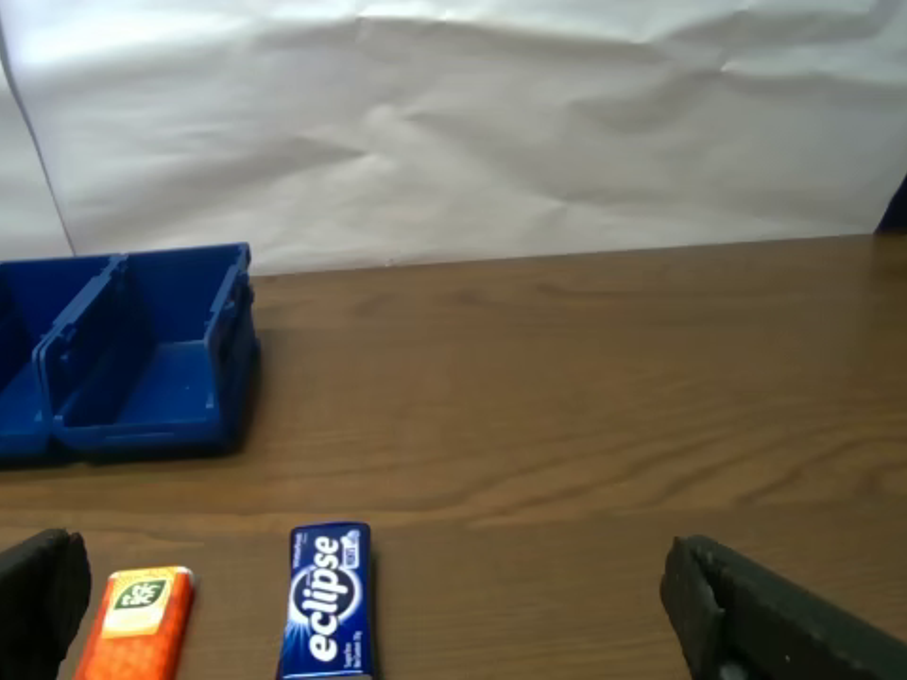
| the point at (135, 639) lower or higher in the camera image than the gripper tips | lower |
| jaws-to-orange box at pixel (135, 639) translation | 106 millimetres left, then 158 millimetres down, then 94 millimetres forward |
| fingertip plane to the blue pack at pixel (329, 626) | 94 millimetres |
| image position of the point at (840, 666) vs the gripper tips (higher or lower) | lower |
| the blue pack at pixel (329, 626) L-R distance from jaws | 23 millimetres left |
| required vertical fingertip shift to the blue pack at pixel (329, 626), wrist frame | 146 millimetres down |
